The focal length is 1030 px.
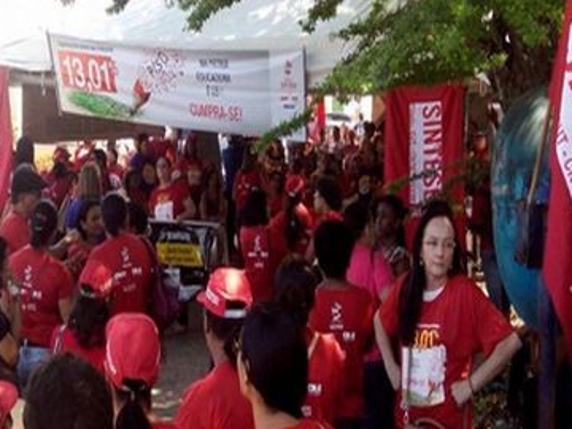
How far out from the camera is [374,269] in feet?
19.3

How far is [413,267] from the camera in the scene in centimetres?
452

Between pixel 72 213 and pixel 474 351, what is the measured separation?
460cm

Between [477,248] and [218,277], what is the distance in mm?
6699

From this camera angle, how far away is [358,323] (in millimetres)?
5102

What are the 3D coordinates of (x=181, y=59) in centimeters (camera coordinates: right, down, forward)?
(-88, -131, 870)

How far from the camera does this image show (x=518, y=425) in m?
7.20

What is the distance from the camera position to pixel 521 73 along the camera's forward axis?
19.1ft

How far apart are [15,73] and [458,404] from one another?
7439mm

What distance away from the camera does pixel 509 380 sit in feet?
23.9

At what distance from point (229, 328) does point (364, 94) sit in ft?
6.90

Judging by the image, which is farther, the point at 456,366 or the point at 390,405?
the point at 390,405

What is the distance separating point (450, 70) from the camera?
5335 mm

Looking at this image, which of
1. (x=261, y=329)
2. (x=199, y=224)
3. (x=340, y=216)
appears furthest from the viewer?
(x=199, y=224)

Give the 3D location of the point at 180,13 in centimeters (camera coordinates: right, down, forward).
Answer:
(-97, -185, 946)

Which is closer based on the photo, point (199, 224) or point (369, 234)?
point (369, 234)

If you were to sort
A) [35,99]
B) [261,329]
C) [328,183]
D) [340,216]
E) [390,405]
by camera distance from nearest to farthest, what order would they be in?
[261,329] → [390,405] → [340,216] → [328,183] → [35,99]

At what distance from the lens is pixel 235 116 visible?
334 inches

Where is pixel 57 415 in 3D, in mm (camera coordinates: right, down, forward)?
(-543, 479, 2444)

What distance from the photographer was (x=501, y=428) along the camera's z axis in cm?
728

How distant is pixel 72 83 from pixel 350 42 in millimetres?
3086

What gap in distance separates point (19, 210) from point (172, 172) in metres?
4.64

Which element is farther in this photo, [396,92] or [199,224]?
[199,224]
